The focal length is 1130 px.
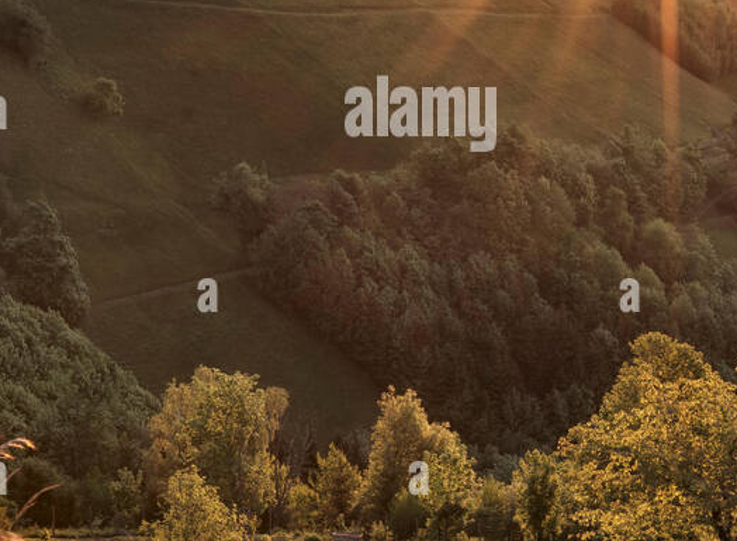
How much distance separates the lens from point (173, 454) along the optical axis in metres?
65.1

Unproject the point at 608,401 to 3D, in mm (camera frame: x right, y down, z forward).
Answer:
(13369, 7204, 62732)

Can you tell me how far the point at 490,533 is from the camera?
179 feet

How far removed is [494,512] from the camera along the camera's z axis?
55.2 m

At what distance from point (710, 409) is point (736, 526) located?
447 centimetres

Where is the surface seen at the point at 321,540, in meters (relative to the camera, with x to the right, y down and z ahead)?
(-2.11, 12.46, 53.69)

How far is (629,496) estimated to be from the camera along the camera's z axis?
4389cm

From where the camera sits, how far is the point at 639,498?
42.9 m

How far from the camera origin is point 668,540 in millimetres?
42250

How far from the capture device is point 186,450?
65.1 metres

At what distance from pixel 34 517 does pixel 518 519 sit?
77.4ft

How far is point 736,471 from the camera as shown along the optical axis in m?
41.5

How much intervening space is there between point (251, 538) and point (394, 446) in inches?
515

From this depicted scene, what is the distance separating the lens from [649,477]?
43.3 metres

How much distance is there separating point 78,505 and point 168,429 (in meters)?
6.89

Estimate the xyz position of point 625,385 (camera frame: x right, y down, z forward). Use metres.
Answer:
(14.86, 6.60, 65.06)
